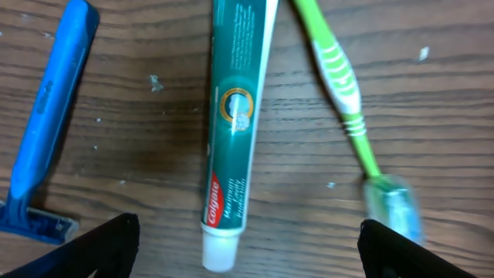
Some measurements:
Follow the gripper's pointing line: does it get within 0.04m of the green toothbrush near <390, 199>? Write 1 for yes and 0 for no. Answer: 0
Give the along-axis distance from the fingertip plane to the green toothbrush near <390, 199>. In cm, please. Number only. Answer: 2.2
